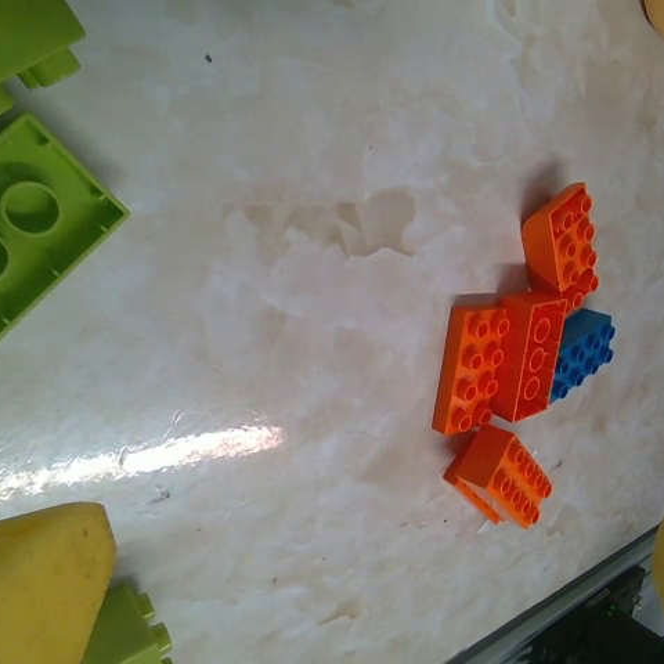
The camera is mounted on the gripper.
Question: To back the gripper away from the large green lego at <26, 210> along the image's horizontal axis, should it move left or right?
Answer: right

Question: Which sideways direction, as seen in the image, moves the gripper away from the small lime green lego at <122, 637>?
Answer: right

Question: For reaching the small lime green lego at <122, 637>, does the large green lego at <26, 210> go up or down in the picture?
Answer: down

